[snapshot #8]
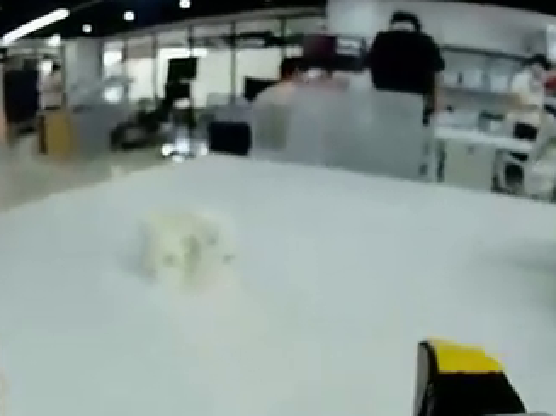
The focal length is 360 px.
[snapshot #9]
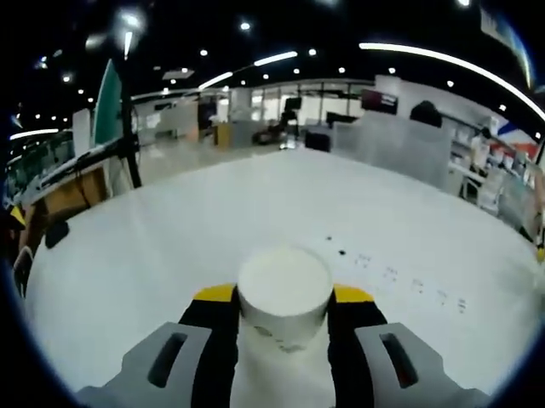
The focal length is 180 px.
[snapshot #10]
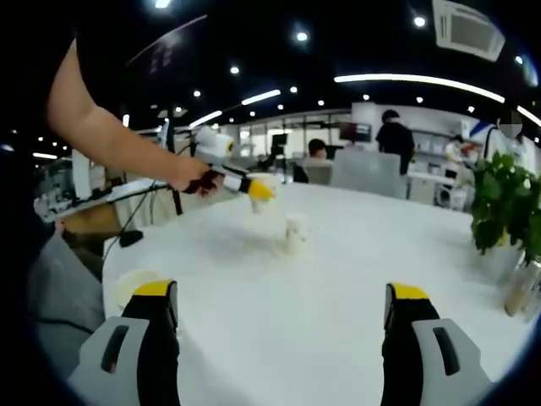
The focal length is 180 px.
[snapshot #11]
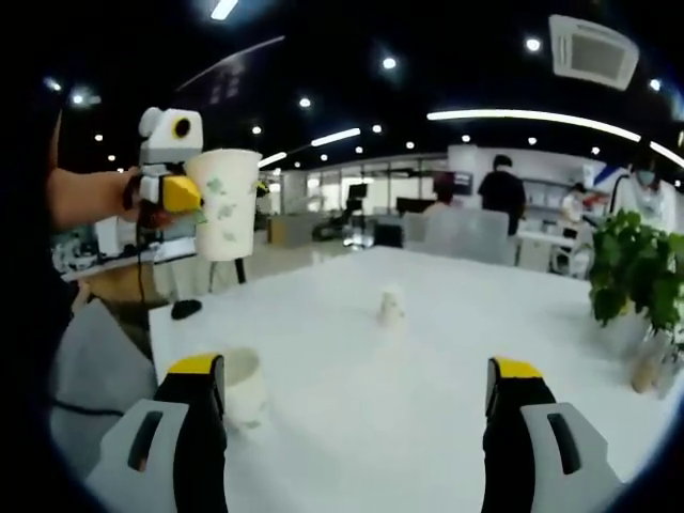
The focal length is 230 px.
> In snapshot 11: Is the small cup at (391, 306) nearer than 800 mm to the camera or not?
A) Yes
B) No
A
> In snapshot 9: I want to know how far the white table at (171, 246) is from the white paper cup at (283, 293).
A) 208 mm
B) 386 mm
A
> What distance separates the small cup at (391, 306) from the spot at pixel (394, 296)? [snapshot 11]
21 mm
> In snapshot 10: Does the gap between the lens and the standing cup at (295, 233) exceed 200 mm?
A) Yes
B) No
A
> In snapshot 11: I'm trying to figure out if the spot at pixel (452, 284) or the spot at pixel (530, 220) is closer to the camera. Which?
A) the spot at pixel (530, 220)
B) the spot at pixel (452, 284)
B
